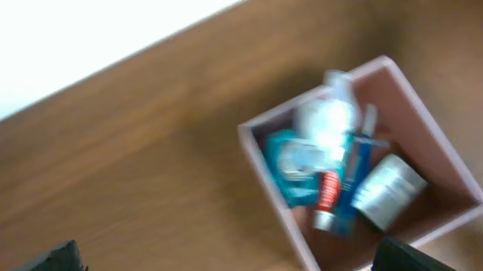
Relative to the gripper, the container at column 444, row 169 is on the right.
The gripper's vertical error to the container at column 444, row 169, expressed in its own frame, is 0.104 m down.
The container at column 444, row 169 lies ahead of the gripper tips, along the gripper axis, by 0.231 m.
